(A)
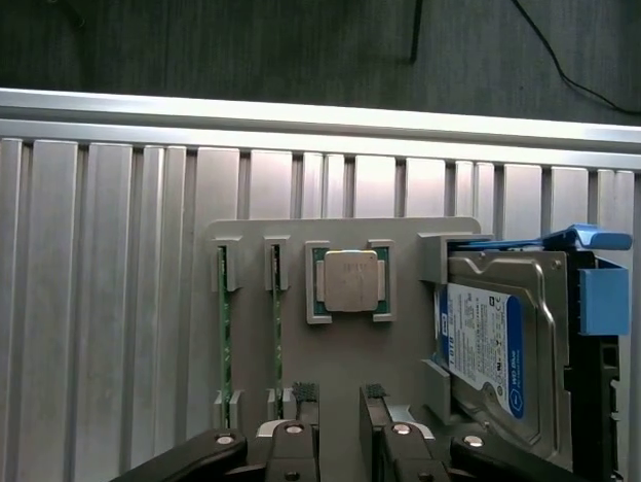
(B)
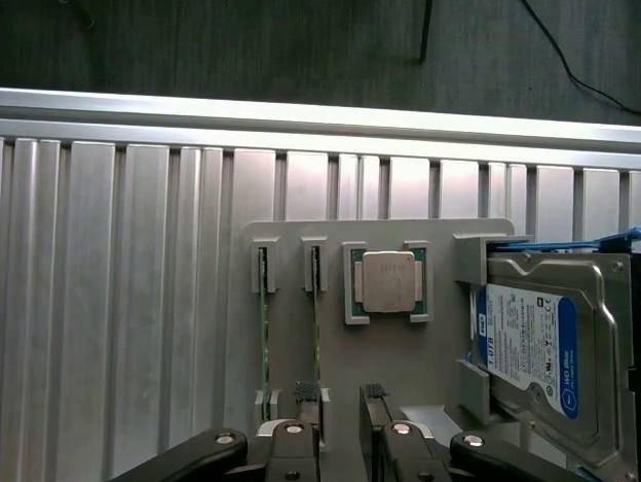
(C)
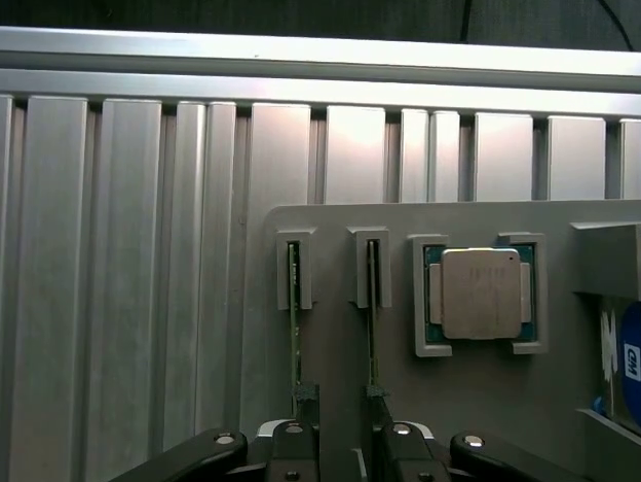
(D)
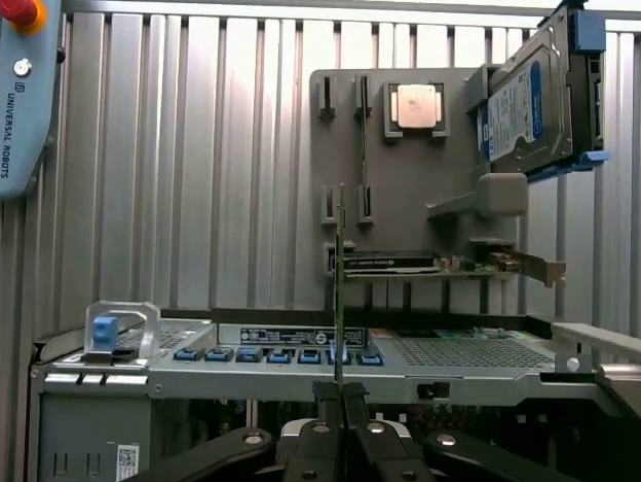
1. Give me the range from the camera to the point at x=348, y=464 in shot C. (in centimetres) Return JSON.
{"estimate_cm": 20.1}
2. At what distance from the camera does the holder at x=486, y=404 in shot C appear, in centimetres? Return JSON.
{"estimate_cm": 20.4}
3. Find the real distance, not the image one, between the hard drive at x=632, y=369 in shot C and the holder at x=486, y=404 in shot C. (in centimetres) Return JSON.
{"estimate_cm": 6.7}
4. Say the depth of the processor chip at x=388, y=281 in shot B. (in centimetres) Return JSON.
{"estimate_cm": 29.0}
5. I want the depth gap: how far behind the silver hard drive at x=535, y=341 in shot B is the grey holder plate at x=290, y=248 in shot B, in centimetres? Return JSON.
{"estimate_cm": 7.8}
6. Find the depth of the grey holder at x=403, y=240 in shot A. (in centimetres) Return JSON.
{"estimate_cm": 30.7}
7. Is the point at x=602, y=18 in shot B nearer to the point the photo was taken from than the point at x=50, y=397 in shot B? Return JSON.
{"estimate": false}
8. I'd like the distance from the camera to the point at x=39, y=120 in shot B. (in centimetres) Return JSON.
{"estimate_cm": 29.5}
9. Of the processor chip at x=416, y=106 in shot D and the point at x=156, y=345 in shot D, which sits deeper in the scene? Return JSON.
{"estimate": "processor chip at x=416, y=106 in shot D"}
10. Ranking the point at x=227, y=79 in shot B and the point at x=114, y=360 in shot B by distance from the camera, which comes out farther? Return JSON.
{"estimate": "point at x=227, y=79 in shot B"}
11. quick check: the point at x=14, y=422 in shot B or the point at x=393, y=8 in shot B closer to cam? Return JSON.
{"estimate": "point at x=14, y=422 in shot B"}
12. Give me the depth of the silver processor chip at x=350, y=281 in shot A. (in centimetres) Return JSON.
{"estimate_cm": 28.8}
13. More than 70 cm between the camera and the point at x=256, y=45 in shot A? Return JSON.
{"estimate": true}
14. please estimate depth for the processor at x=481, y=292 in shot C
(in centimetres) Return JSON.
{"estimate_cm": 19.2}
